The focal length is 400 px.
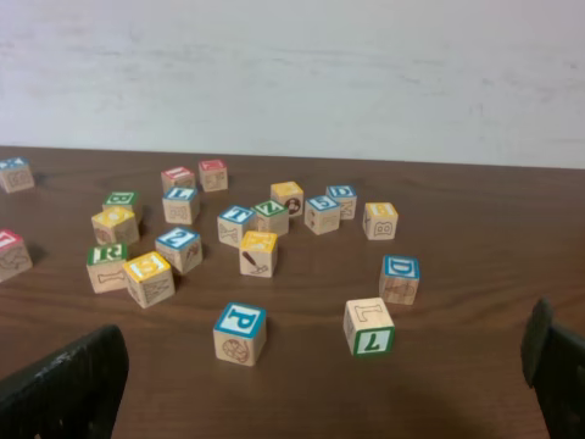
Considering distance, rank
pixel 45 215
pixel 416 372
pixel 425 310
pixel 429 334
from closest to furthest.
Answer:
1. pixel 416 372
2. pixel 429 334
3. pixel 425 310
4. pixel 45 215

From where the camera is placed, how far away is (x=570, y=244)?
0.433 metres

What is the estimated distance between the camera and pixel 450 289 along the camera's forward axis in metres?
0.363

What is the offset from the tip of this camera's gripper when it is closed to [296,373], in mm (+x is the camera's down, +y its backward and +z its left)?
(76, -188, 4)

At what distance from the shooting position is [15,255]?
0.364 meters

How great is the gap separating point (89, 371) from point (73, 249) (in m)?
0.373

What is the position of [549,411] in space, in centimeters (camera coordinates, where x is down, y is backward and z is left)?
(4.3, -8.3, -5.7)

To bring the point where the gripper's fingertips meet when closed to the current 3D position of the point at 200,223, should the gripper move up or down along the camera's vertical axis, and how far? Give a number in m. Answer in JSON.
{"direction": "up", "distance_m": 0.030}

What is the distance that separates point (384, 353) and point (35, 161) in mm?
556

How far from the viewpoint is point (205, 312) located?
33.4cm

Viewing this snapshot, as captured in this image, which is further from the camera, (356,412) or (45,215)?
(45,215)

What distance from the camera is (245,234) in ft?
1.317

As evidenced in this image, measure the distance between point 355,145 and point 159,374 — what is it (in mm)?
447

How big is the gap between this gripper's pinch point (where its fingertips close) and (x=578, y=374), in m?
0.054

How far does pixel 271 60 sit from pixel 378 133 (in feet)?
0.633

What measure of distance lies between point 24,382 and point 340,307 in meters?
0.288

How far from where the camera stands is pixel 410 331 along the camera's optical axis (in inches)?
12.51

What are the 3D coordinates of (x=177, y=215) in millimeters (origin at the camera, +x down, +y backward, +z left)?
(-5, -442, 124)

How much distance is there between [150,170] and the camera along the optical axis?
1.869 feet

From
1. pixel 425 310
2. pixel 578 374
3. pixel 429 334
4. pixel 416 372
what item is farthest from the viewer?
pixel 425 310

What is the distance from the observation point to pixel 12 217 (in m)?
0.461

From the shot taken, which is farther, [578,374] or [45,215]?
[45,215]

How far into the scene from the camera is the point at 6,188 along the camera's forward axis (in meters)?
0.491

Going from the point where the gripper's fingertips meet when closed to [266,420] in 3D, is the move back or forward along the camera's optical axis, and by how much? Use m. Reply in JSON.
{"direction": "forward", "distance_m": 0.159}

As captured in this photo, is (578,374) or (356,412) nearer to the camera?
(578,374)

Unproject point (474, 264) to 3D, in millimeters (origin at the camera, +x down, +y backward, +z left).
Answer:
(46, -398, -190)

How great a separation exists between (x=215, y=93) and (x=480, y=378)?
49.0 cm
